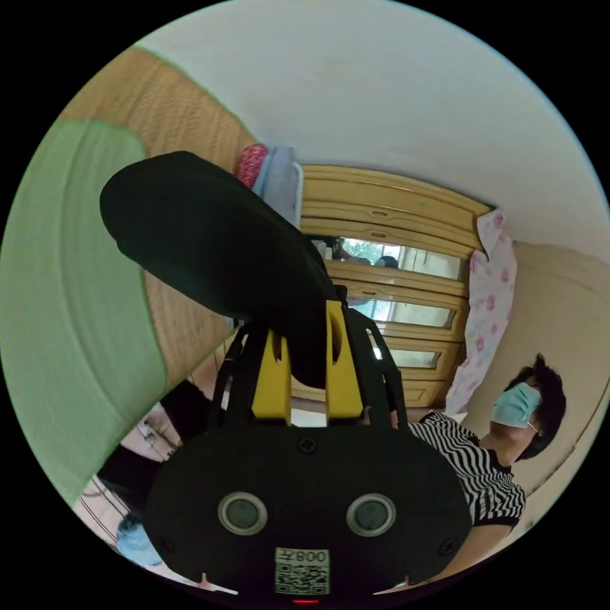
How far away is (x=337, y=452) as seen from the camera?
1.75 inches

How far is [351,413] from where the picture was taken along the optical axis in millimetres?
62

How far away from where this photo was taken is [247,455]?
0.04m

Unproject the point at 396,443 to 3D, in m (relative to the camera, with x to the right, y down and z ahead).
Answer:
(0.029, 0.043, 0.045)

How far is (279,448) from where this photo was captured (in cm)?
4.5

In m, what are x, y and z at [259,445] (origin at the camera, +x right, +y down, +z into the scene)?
(-0.015, 0.042, 0.046)

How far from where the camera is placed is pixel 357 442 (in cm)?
4.6

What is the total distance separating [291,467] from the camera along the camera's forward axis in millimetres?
40

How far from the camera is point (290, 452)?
0.146ft

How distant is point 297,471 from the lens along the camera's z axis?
0.129 feet

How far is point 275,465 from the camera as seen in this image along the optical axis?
4.1 cm

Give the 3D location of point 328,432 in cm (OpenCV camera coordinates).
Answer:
(0.6, 3.9, 5.0)
